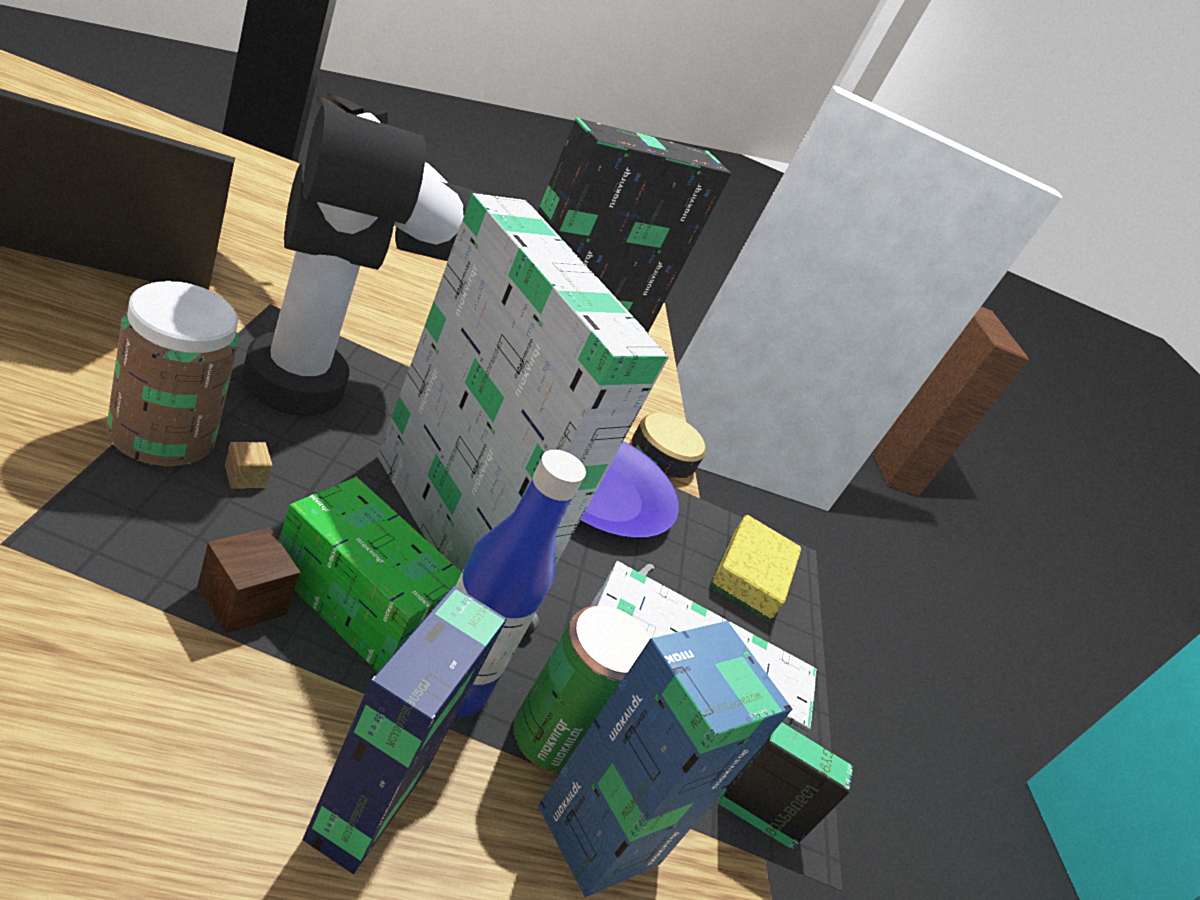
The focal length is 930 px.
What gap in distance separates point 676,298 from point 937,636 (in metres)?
1.50

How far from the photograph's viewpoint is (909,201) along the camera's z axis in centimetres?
203.0

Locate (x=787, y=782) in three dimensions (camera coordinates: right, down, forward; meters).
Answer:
(0.142, 0.252, 0.702)

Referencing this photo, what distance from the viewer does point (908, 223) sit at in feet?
6.76

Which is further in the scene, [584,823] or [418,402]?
[418,402]

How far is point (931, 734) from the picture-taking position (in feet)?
6.60

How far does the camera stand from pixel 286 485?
2.661 ft

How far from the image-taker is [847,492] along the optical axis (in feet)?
8.84

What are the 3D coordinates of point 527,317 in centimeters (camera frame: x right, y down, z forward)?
(-5.4, -9.9, 69.2)

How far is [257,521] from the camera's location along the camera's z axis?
0.77m

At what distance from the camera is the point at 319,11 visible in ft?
5.47

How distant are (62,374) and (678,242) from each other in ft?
2.13

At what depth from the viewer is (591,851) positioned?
2.033 feet

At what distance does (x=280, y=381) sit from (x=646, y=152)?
0.44m

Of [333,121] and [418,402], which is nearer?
[333,121]

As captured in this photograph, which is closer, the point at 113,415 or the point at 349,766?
the point at 349,766

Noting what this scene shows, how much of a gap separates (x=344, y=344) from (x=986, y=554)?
2.29 m
